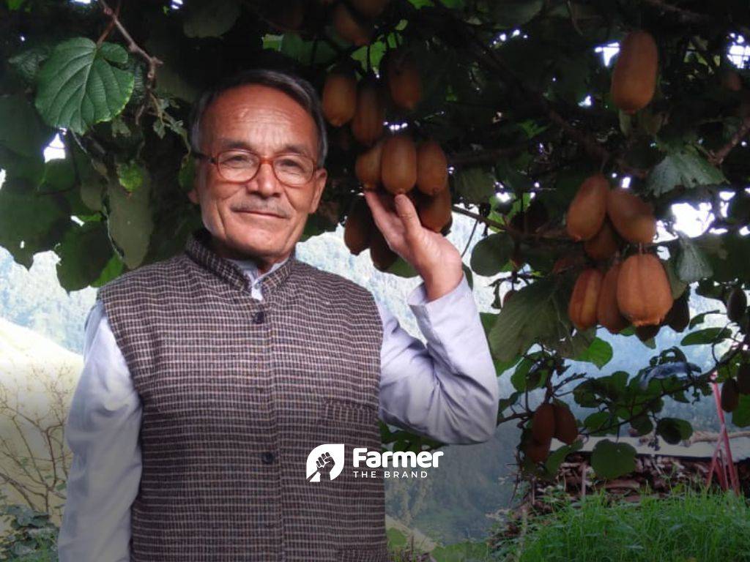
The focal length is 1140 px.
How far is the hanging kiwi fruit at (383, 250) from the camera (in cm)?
130.9
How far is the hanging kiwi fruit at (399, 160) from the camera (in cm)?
119.4
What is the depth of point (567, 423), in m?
1.915
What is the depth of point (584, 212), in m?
1.140
